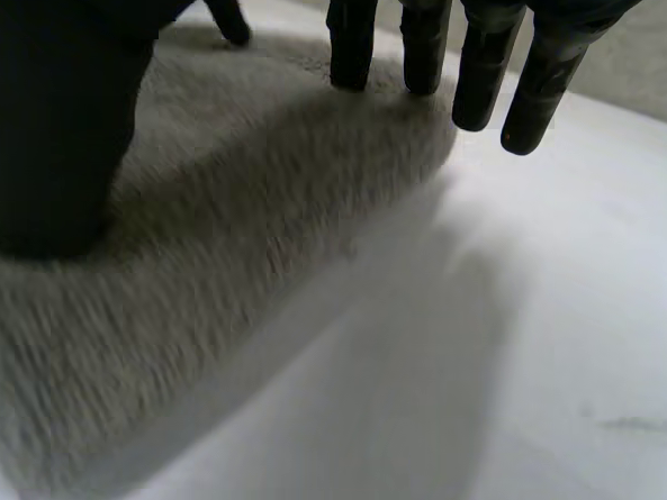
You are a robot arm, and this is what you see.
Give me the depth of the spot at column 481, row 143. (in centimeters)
Looks like 31.9cm.
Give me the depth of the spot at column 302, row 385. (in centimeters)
Looks like 13.1cm.
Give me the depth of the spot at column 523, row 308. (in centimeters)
Looks like 17.6cm.
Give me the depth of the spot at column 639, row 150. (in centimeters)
Looks like 38.8cm.
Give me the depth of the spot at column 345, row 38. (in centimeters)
Looks like 13.5cm.
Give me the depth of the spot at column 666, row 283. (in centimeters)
Looks like 21.0cm.
